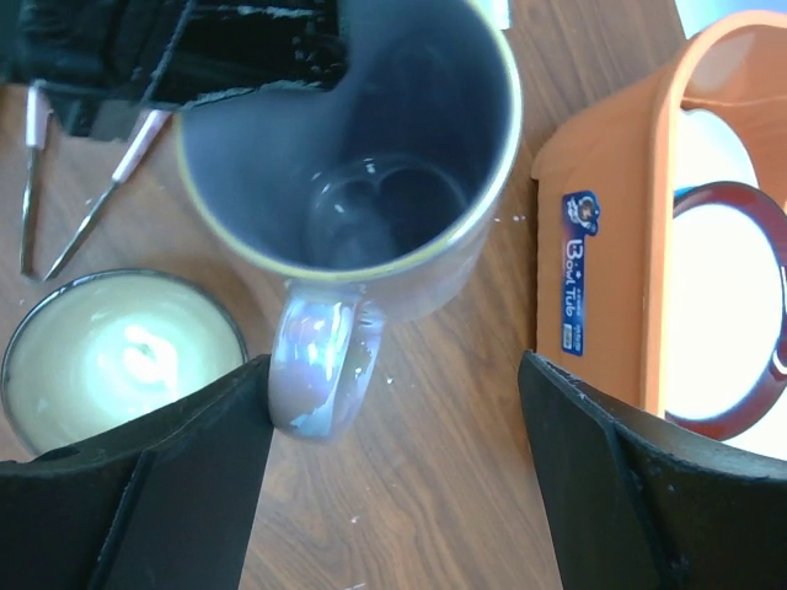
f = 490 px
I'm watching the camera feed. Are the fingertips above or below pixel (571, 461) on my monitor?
The fingertips appear above pixel (571, 461) in the image.
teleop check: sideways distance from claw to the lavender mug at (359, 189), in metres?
0.019 metres left or so.
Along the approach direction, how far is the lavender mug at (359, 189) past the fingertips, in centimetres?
The lavender mug at (359, 189): 9.8 centimetres.
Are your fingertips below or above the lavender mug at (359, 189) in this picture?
In the picture, the fingertips are below the lavender mug at (359, 189).
